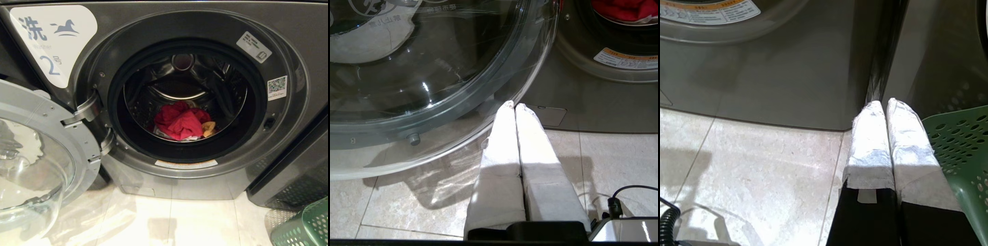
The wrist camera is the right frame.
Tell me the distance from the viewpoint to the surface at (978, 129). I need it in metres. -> 0.513 m
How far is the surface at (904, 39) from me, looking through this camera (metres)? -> 0.448 m
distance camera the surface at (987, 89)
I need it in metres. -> 0.458 m
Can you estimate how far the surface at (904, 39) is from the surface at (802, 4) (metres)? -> 0.159 m
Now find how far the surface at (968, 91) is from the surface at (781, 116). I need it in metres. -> 0.427 m
